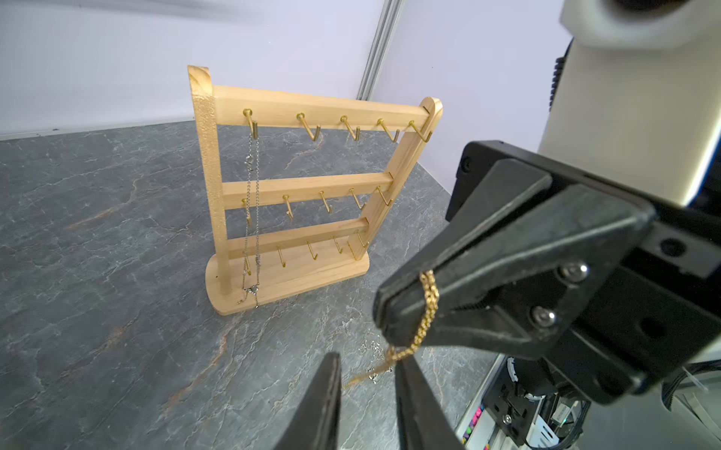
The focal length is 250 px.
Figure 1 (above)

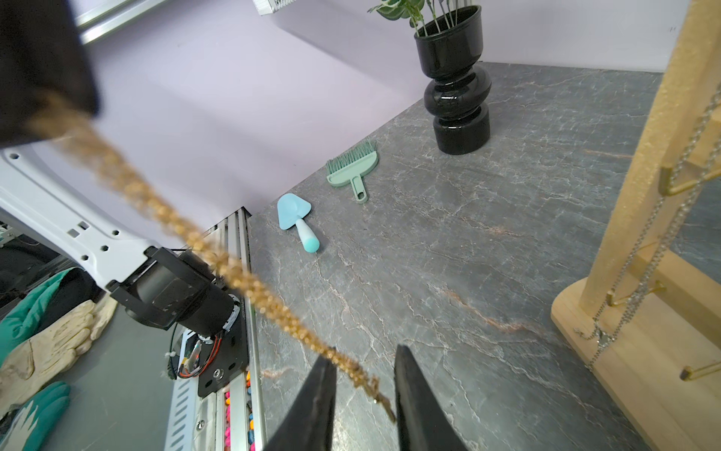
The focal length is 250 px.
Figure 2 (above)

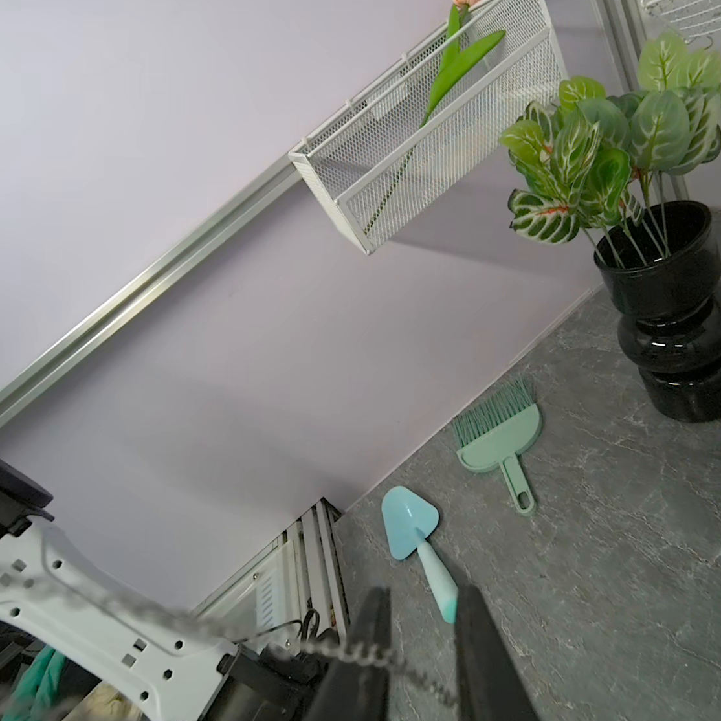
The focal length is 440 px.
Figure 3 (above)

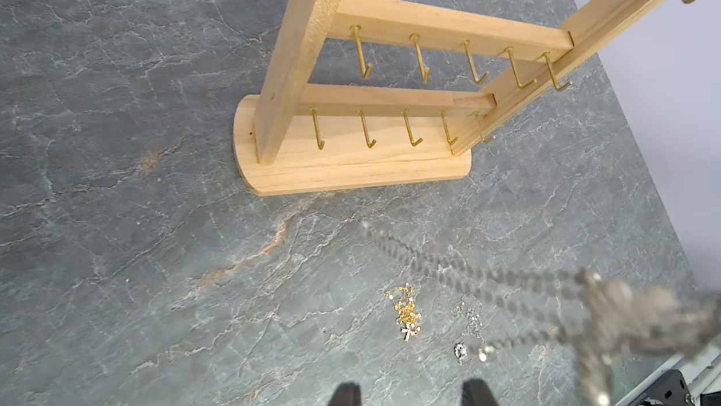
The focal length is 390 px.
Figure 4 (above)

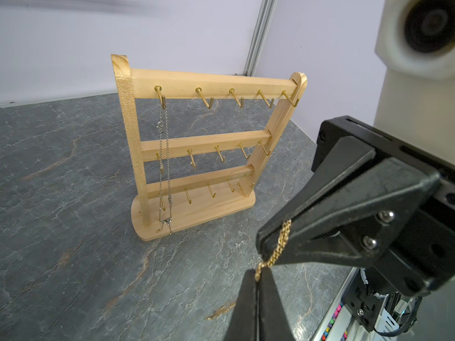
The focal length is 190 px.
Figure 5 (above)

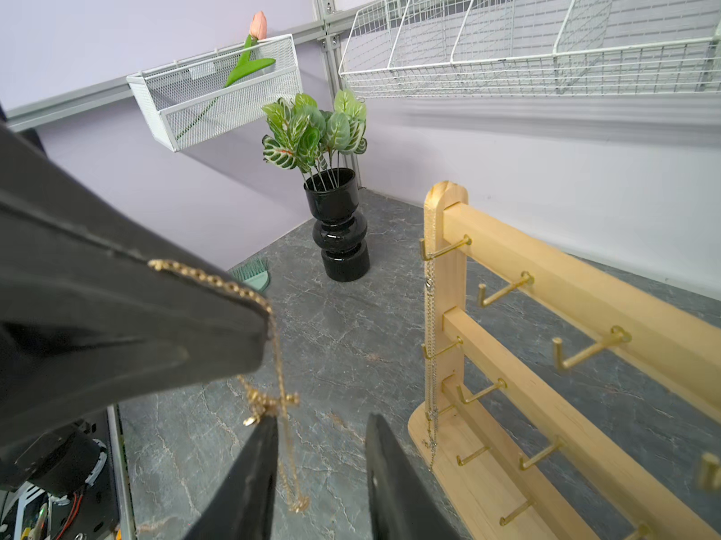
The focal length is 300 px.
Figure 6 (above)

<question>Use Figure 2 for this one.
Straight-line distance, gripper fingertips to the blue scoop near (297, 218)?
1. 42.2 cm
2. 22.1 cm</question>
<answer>1.</answer>
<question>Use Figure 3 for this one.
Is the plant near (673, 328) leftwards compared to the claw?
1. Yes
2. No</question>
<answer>2.</answer>
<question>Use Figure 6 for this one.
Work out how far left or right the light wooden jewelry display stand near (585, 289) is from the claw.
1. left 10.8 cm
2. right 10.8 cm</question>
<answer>2.</answer>
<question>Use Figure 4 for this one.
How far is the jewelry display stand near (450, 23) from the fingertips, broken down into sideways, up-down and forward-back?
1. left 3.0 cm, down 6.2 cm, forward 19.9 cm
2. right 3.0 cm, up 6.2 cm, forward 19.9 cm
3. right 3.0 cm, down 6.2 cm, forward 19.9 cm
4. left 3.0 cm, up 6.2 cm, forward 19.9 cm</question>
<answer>2.</answer>
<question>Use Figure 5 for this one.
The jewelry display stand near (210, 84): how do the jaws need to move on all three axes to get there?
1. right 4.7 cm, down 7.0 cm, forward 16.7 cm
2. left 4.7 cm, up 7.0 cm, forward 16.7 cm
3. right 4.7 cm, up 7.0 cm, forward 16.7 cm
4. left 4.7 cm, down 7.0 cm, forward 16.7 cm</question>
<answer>2.</answer>
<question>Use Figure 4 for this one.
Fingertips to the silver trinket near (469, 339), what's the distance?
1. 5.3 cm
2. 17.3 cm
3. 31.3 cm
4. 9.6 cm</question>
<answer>3.</answer>
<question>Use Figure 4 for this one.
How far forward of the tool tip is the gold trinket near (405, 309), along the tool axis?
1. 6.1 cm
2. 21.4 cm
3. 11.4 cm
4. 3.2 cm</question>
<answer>2.</answer>
